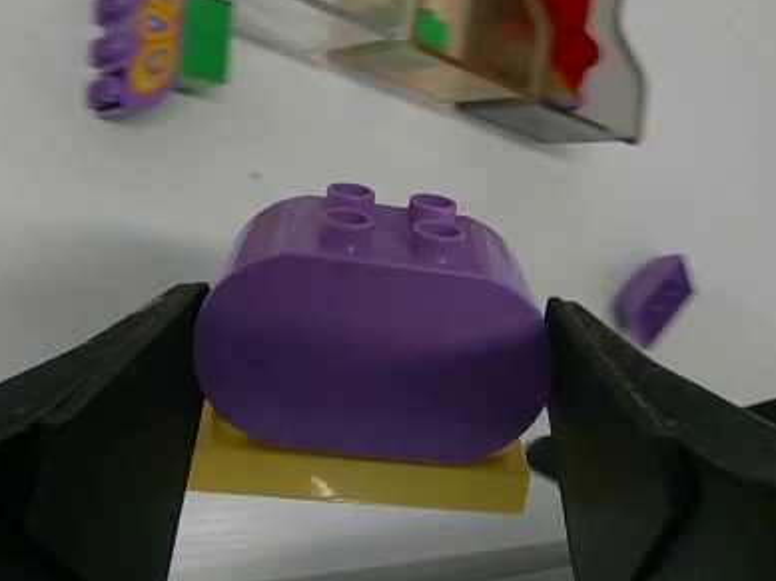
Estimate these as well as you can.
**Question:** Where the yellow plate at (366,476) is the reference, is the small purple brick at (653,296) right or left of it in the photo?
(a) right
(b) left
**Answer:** a

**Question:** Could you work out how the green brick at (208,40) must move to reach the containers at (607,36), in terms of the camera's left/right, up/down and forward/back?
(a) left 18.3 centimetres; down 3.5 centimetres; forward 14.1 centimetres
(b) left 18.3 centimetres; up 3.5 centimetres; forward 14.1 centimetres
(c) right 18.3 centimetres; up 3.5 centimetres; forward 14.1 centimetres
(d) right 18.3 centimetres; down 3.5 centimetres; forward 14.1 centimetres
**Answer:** c

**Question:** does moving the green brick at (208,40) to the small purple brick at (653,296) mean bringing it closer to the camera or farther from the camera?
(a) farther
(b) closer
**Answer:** a

